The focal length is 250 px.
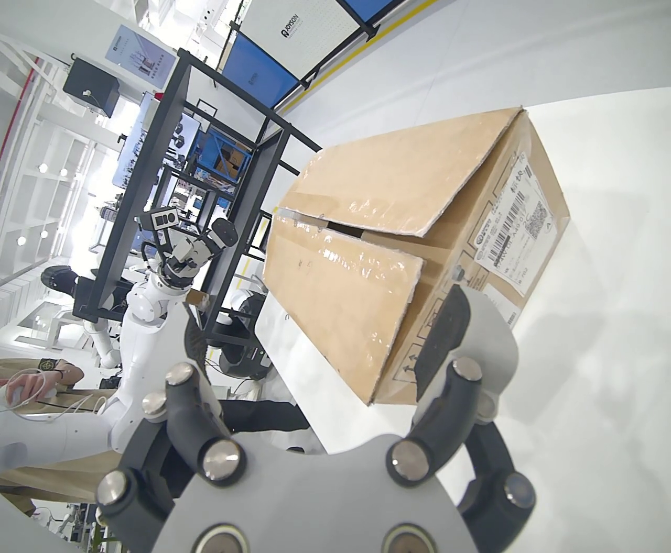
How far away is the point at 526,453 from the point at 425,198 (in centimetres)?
25.7

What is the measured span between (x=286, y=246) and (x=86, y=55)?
401.6 cm

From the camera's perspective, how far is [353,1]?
6.520 ft

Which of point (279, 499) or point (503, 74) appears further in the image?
point (503, 74)

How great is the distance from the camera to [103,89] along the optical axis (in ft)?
8.667

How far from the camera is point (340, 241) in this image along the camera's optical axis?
25.3 centimetres

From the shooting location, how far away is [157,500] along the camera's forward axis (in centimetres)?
6.3

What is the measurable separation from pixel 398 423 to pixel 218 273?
826mm

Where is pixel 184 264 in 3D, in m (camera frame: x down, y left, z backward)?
(-0.019, 0.265, -0.463)

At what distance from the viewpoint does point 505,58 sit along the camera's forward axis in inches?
43.58

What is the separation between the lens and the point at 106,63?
2.511 metres

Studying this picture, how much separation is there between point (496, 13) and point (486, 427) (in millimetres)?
2066

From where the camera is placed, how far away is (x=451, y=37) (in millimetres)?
1451

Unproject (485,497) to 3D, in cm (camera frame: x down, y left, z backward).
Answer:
(6.0, -4.2, -6.5)

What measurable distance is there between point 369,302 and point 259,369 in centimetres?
159.3

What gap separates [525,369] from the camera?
0.249 meters

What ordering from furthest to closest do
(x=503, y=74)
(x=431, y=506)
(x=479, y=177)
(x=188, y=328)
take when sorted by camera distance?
(x=503, y=74) → (x=479, y=177) → (x=188, y=328) → (x=431, y=506)

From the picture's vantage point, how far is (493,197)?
0.176 metres

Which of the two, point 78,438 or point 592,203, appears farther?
point 78,438

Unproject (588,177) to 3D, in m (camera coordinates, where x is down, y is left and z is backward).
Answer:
(-0.103, -0.271, -0.242)

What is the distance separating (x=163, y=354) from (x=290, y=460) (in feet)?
0.187

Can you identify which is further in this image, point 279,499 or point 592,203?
point 592,203

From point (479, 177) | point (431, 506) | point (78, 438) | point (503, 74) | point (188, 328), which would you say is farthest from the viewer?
point (503, 74)
